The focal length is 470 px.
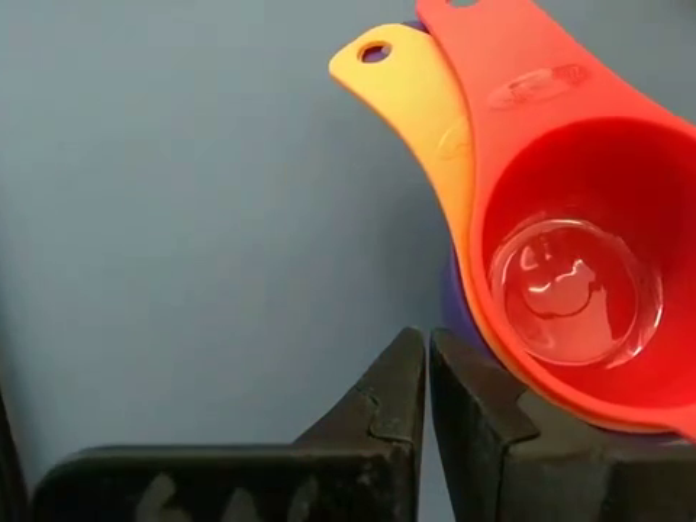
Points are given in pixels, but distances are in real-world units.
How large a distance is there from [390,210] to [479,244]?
0.230ft

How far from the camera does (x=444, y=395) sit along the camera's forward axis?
0.279 ft

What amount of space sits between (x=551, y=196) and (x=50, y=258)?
0.168 m

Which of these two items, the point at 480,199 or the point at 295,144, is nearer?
the point at 480,199

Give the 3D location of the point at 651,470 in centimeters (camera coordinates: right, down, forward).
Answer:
(2.3, 1.6, 3.3)

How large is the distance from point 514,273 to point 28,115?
0.188 metres

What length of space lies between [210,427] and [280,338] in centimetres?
3.5

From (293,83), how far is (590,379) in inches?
5.92

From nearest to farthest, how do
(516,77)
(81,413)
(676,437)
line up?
(676,437), (516,77), (81,413)

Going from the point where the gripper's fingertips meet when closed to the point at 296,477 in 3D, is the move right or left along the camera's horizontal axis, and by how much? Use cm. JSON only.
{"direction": "left", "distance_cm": 2.2}

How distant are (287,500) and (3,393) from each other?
0.166 m

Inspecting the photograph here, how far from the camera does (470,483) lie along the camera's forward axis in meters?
0.071

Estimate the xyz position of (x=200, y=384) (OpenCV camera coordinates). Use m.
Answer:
(-0.048, 0.041, 0.158)

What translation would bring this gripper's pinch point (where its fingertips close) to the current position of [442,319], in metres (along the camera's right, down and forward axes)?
(0.014, 0.000, 0.052)

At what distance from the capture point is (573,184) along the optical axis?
12.5cm

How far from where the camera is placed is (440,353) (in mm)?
89

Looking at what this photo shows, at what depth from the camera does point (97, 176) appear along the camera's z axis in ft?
0.592

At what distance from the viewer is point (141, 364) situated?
161mm

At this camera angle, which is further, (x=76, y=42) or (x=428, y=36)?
(x=76, y=42)

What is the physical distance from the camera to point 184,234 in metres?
0.173

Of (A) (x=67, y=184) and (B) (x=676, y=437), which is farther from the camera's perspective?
(A) (x=67, y=184)

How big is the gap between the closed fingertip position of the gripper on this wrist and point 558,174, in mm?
59

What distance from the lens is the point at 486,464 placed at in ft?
0.209

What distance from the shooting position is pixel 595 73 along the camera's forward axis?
11.6 cm

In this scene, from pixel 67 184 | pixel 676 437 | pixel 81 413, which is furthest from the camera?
pixel 67 184

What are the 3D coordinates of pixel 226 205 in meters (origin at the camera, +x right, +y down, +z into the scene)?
(-0.044, -0.020, 0.176)

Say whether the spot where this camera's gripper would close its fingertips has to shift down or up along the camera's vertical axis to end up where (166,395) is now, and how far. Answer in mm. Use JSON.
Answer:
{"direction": "down", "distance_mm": 24}
